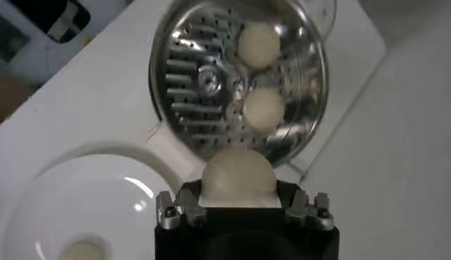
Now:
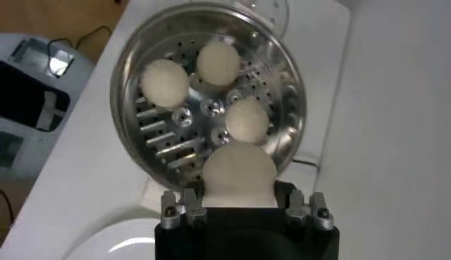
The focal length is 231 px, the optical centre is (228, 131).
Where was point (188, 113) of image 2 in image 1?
[214, 79]
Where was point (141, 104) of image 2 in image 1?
[175, 53]
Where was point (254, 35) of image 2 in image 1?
[300, 32]
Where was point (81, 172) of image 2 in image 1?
[89, 94]
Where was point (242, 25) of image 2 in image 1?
[295, 19]
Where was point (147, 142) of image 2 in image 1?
[168, 90]
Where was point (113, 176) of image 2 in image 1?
[117, 109]
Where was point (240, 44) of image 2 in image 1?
[285, 36]
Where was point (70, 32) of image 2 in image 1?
out of view
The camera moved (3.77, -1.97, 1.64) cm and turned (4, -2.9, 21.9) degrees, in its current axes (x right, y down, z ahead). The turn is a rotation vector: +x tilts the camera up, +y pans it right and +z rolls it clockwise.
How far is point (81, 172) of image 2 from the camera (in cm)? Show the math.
Match in image 1: (89, 94)
Lens distortion: small
Corrected for the turn = (89, 94) rotated by (-4, 2.9, -21.9) degrees = (104, 161)
Disparity in x = 104 - 81 = 23 px
Pixels from centre = 104 - 228 = -124 px
Depth = (focal length * move right - pixels from centre * move ahead) / disparity = (231 * 3.77 - (-124) * 1.64) / 23 = (870.87 - (-203.36)) / 23 = 1074.23 / 23 = 46.7 cm
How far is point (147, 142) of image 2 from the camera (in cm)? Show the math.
Match in image 1: (168, 90)
Lens distortion: small
Corrected for the turn = (168, 90) rotated by (-4, 2.9, -21.9) degrees = (173, 129)
Disparity in x = 173 - 147 = 26 px
Pixels from centre = 173 - 228 = -55 px
Depth = (focal length * move right - pixels from centre * move ahead) / disparity = (231 * 3.77 - (-55) * 1.64) / 26 = (870.87 - (-90.2)) / 26 = 961.07 / 26 = 37.0 cm
